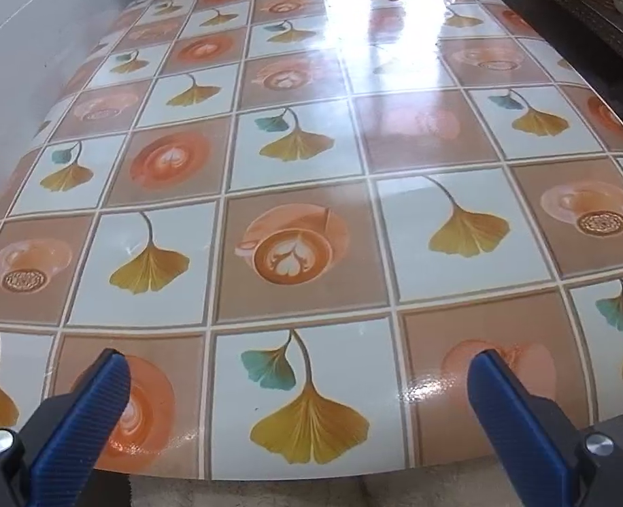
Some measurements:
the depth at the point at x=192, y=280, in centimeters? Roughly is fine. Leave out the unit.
24
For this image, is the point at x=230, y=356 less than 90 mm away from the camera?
no
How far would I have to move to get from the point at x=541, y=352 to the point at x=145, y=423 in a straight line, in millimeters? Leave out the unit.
203
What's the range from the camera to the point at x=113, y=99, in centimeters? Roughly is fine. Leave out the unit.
38
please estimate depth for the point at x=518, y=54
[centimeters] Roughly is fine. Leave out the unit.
35
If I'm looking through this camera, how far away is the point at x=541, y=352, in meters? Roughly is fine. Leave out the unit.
0.18
